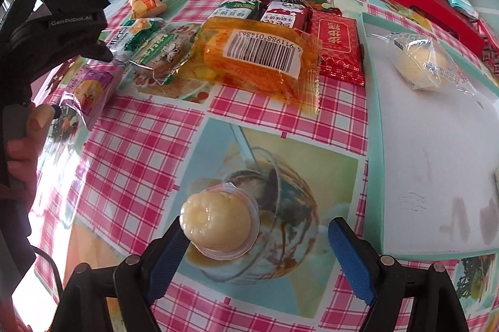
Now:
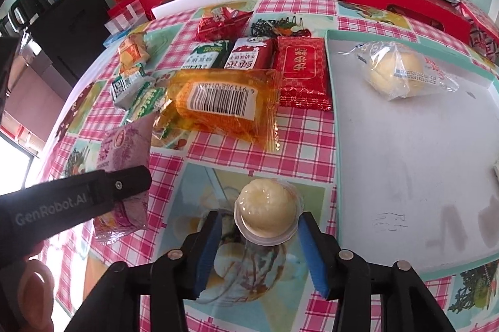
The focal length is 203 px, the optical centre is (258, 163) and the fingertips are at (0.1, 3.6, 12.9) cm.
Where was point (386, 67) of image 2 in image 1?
[421, 58]
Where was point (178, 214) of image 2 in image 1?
[194, 176]
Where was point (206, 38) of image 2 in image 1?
out of view
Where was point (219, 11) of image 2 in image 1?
out of view
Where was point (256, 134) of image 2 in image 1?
[295, 94]
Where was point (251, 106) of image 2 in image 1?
[296, 64]
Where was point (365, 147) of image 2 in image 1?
[394, 127]
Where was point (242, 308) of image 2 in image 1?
[267, 286]
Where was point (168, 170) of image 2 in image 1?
[184, 125]
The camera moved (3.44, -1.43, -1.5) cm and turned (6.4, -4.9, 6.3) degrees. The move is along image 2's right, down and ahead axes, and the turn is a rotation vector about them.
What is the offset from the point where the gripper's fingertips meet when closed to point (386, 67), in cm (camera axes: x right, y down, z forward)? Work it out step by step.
Match in image 1: (421, 58)
Lens distortion: too large to triangulate
Depth ≈ 12.4 cm
Right of the camera ≈ 10.2 cm
Down from the camera ≈ -7.6 cm
From the fingertips = (right, down, depth) - fingertips = (10.2, -7.6, 12.4) - (0.1, 3.6, 12.9) = (10.1, -11.2, -0.5) cm
Would the fingertips close on that exact spot? no
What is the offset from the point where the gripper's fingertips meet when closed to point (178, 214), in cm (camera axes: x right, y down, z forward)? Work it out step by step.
Match in image 1: (194, 176)
Lens distortion: too large to triangulate
Depth ≈ 15.1 cm
Right of the camera ≈ -6.5 cm
Down from the camera ≈ 4.2 cm
From the fingertips = (right, down, depth) - fingertips = (-6.5, 4.2, 15.1) - (0.1, 3.6, 12.9) = (-6.6, 0.6, 2.2) cm
Would the fingertips close on that exact spot? no
